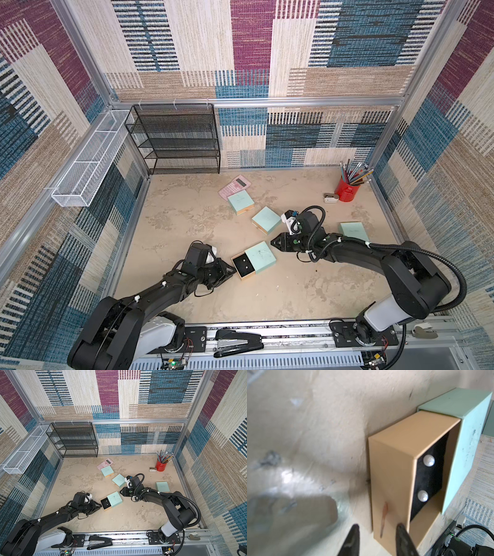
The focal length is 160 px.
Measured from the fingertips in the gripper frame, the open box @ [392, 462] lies 0.3 in to the right, 1.6 in up and 0.2 in forward.
